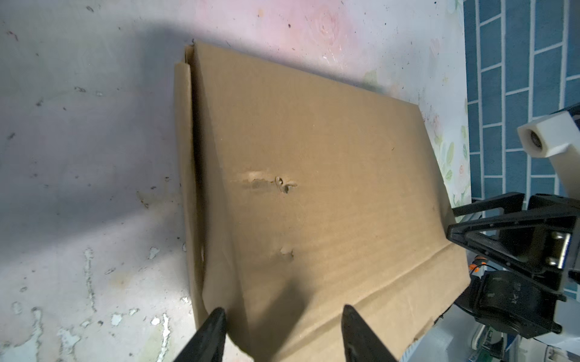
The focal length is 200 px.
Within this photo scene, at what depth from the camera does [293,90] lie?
143 mm

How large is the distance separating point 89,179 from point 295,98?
14.9cm

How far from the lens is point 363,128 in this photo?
0.181 meters

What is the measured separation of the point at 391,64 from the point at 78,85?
0.369 metres

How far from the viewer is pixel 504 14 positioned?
0.448 metres

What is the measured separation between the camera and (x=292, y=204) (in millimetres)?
117

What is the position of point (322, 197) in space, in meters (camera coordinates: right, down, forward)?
(0.026, 0.000, 0.130)

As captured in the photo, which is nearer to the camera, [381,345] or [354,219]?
[381,345]

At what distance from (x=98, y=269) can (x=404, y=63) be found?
0.452 metres

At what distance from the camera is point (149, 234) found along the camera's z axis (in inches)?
6.14

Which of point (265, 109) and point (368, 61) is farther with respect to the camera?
point (368, 61)

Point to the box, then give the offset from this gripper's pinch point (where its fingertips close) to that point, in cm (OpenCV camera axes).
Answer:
(313, 188), offset (2.1, -5.6, 3.4)

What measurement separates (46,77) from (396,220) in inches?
10.20

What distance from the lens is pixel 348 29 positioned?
25.7 centimetres

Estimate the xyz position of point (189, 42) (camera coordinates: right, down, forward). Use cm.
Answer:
(-7.4, -11.6, 16.3)

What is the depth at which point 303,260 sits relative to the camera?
112mm

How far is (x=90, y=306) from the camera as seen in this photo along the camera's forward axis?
14.0 centimetres

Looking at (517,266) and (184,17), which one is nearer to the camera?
(184,17)
